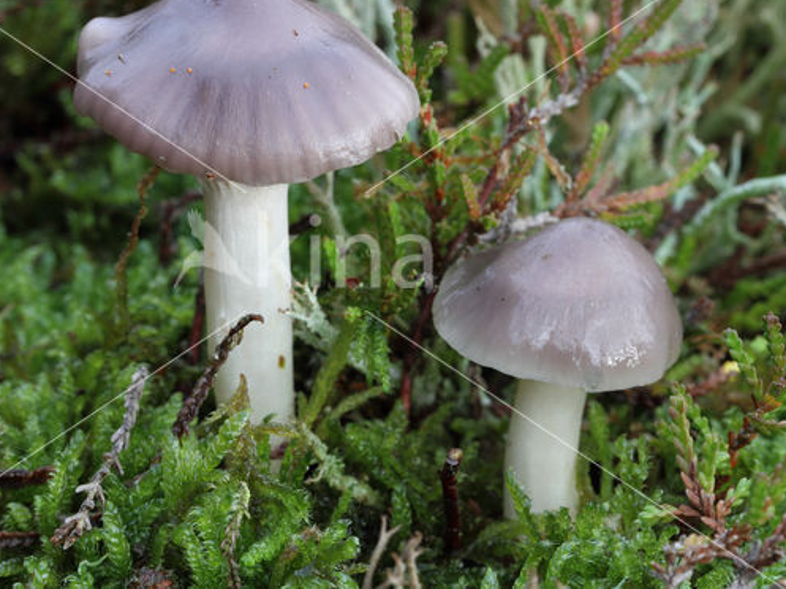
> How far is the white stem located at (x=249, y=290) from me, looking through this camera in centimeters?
about 17.3 cm
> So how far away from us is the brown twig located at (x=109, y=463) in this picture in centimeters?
about 16.4 cm
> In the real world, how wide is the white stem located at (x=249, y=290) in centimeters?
about 1.1 cm
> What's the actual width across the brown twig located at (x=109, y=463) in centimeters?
about 0.3 cm
